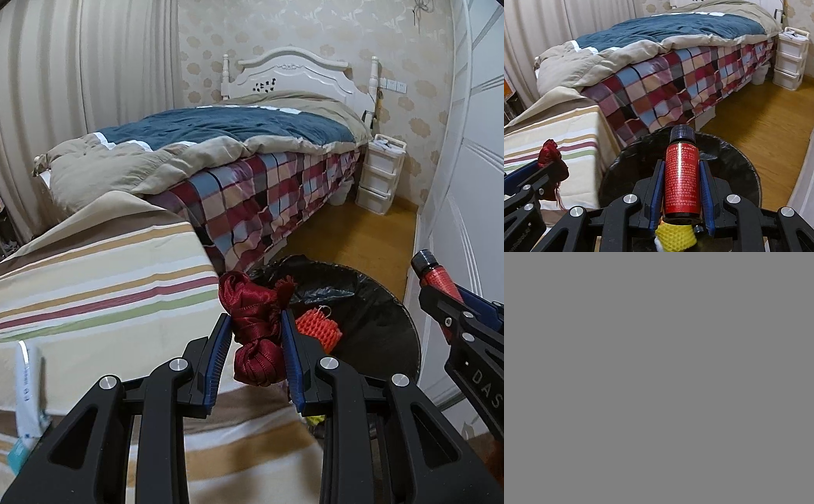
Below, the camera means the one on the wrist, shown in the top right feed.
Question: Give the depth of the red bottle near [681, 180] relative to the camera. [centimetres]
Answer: The camera is 9.9 cm from the red bottle near [681, 180].

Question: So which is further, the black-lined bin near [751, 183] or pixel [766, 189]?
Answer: I'd go with pixel [766, 189].

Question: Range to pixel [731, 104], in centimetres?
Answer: Close to 132.2 cm.

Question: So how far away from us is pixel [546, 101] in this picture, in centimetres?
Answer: It's roughly 38.0 cm from the lens.

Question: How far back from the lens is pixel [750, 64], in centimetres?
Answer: Roughly 108.5 cm from the viewpoint.

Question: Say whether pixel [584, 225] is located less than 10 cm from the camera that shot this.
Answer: Yes

